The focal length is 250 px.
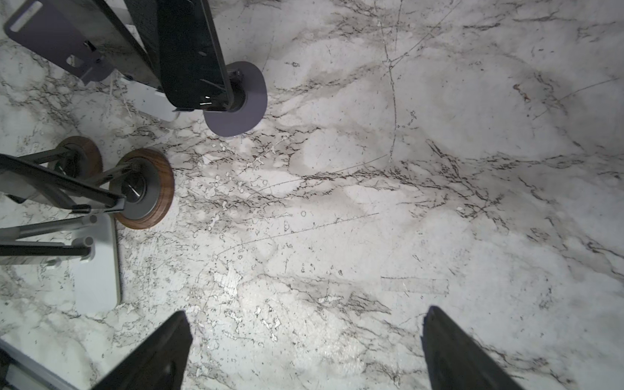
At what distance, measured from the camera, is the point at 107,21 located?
0.630 feet

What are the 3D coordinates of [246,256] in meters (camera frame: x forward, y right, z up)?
(0.274, -0.072, -0.062)

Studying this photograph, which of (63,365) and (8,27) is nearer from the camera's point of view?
(8,27)

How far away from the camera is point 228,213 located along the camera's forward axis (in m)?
0.28

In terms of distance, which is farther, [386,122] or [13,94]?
[13,94]

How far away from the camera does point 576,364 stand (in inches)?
8.58

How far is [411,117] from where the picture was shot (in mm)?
246

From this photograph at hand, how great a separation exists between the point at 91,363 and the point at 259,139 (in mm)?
334

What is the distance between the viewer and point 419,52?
0.25 meters

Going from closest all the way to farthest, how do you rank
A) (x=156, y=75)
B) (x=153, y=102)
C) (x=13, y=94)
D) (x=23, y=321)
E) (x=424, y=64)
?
(x=156, y=75) → (x=424, y=64) → (x=153, y=102) → (x=23, y=321) → (x=13, y=94)

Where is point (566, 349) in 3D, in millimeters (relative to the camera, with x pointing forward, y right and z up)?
(219, 202, -115)

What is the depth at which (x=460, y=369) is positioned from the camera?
8.0 cm

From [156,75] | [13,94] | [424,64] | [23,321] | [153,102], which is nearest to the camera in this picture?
[156,75]

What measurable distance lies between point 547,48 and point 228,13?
328 millimetres

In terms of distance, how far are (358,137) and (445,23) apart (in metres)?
0.13

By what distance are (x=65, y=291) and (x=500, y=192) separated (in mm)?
514

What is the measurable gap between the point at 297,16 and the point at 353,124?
0.441ft

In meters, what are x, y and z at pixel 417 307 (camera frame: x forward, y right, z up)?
(0.240, 0.096, -0.095)

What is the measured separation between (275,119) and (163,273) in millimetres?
215

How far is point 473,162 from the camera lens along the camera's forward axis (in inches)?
9.29

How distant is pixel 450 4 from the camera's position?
9.58 inches

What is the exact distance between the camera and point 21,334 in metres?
0.33
